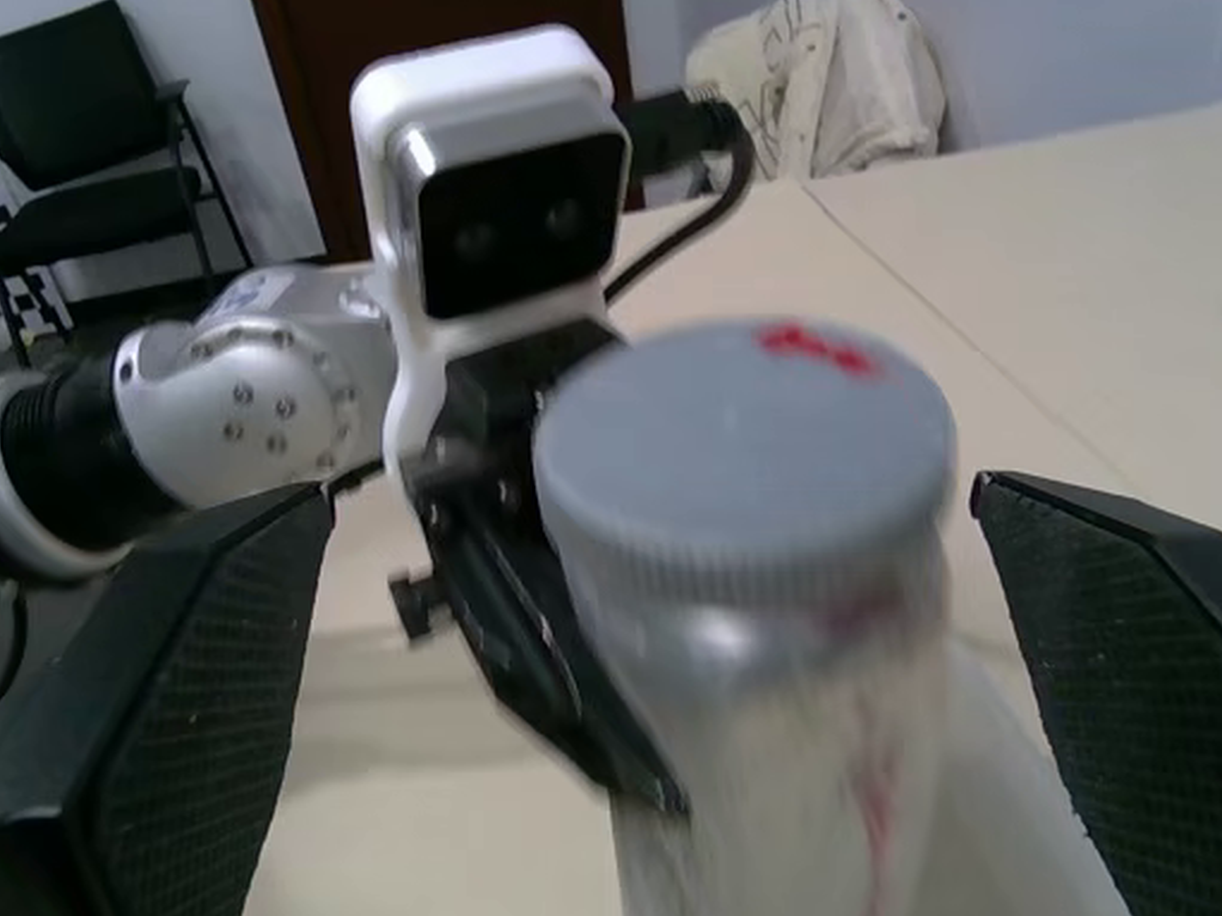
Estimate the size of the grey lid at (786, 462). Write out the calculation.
Real size ≈ 5.0 cm
Edge pixels: (534, 462), (952, 462)
Apparent size = 952 - 534 = 418 px
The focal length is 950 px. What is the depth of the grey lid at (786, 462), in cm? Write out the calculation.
Distance from the camera = focal length × real size / apparent size = 950 × 5.0 / 418 = 11.4 cm
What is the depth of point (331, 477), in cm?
27.6
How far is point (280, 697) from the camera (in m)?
0.085
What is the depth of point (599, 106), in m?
0.173
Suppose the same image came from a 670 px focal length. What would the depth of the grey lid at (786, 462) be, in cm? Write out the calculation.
Distance from the camera = focal length × real size / apparent size = 670 × 5.0 / 418 = 8.0 cm
